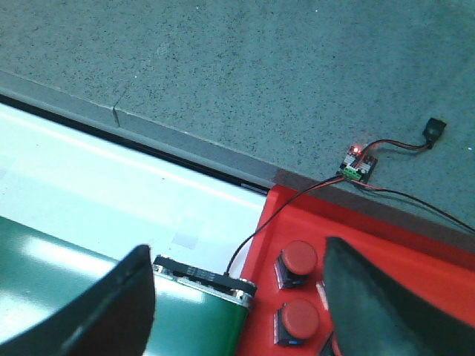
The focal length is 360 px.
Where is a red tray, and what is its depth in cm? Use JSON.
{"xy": [436, 270], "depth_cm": 47.9}
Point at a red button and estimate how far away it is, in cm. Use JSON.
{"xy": [299, 255], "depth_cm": 39.2}
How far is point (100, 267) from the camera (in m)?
0.375
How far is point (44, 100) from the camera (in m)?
0.492
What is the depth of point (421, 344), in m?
0.061
